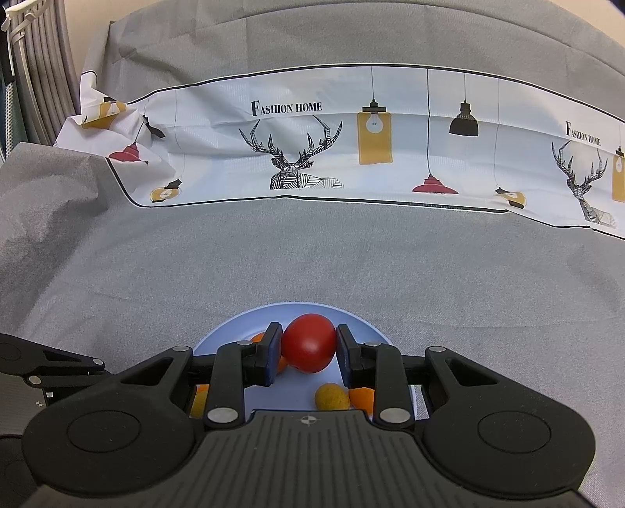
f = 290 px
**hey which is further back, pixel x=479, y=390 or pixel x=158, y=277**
Pixel x=158, y=277 lies farther out.

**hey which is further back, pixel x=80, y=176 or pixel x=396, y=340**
Pixel x=80, y=176 lies farther out.

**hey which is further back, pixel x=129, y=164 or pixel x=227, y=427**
Pixel x=129, y=164 lies farther out.

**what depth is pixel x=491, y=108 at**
Its depth is about 15.8 inches.

